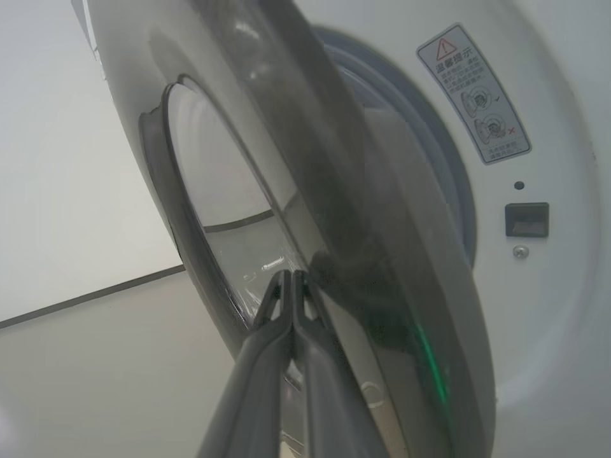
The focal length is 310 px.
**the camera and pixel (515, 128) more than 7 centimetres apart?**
Yes

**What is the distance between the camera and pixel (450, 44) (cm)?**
~18 centimetres

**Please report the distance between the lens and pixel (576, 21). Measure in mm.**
~135 millimetres

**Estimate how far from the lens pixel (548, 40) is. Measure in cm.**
~15 centimetres

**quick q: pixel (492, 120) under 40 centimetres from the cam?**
Yes

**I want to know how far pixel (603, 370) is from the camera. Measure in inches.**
~7 inches

